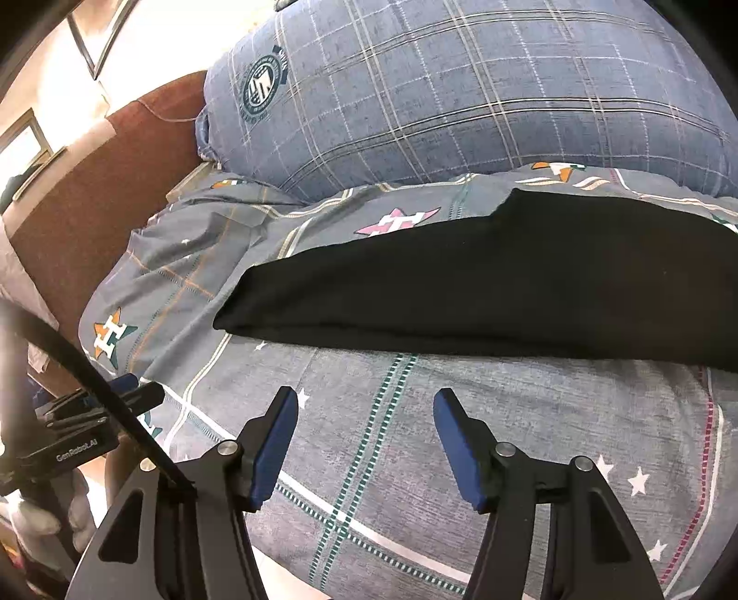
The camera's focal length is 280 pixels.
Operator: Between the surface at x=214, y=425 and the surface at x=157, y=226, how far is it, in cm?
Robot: 43.6 centimeters
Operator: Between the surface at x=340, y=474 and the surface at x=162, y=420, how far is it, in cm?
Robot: 26.8 centimeters
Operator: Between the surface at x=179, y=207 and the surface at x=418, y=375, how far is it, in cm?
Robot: 59.3 centimeters
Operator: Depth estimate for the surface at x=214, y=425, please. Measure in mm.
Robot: 235 millimeters
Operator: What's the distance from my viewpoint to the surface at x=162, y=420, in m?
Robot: 0.276 meters
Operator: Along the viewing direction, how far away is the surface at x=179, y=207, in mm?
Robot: 478 millimeters
